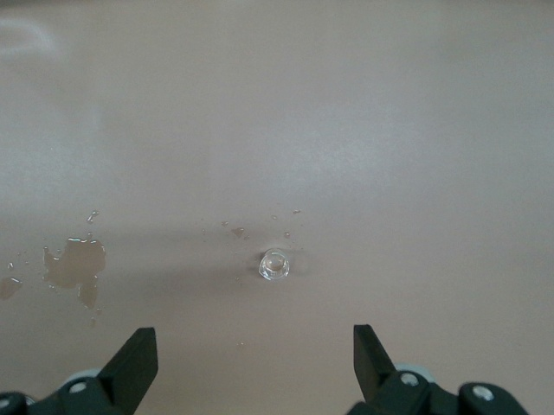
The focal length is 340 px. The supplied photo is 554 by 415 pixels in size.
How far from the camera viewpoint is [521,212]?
0.639m

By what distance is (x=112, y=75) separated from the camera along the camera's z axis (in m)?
0.618

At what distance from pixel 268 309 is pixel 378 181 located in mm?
326

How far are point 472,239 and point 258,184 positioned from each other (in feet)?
1.396

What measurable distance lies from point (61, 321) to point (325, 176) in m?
0.587

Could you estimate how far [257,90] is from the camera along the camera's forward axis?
0.622 meters

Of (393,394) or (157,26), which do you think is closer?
(393,394)

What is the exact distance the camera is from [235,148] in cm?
62.9

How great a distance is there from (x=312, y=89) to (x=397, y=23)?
0.653 feet

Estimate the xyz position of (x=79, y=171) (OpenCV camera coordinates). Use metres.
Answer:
(-0.379, -0.071, 0.631)

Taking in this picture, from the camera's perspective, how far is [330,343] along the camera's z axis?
0.656m

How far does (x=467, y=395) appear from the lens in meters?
0.097

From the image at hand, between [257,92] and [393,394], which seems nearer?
[393,394]

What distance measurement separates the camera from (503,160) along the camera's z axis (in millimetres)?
633

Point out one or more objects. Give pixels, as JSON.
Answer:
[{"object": "small clear glass", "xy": [274, 264]}]

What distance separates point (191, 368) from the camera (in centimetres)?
65.7

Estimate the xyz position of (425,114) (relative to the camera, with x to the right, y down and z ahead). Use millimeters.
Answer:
(275, -177, 626)

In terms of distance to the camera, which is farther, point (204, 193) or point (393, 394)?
point (204, 193)
